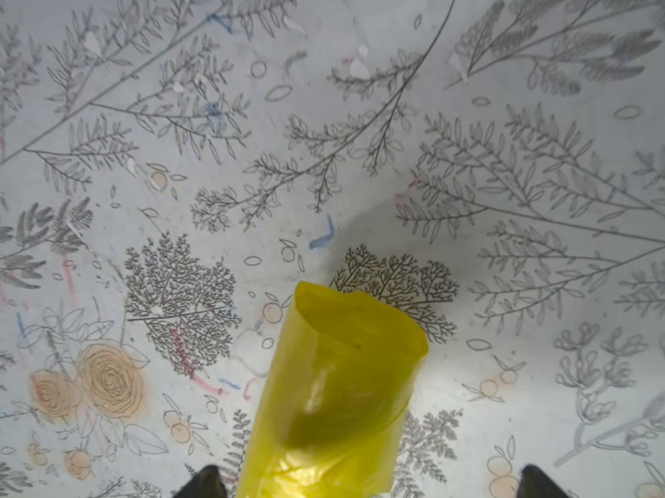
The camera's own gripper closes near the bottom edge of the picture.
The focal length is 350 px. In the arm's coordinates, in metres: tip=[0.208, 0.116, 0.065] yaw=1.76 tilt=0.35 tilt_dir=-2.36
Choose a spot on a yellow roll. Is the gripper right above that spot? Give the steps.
Yellow roll: at (335, 406)
Where the gripper would land: (382, 448)
Gap right in the image ≈ -0.013 m
Gap up in the image ≈ 0.017 m
Image right, in the arm's axes = (cos(yaw), sin(yaw)) = (cos(1.76), sin(1.76)) = (-0.188, 0.982)
Image up, in the arm's axes = (-sin(yaw), cos(yaw)) = (-0.982, -0.188)
Move = gap right × image right + gap up × image up = -0.013 × (-0.188, 0.982) + 0.017 × (-0.982, -0.188) = (-0.014, -0.016) m
New position = tip + move = (0.208, 0.116) + (-0.014, -0.016) = (0.194, 0.100) m
Distance to move = √((-0.014)² + (-0.016)²) = 0.021 m
Lined up (within 0.02 m)? 0.021 ≥ 0.02, so no
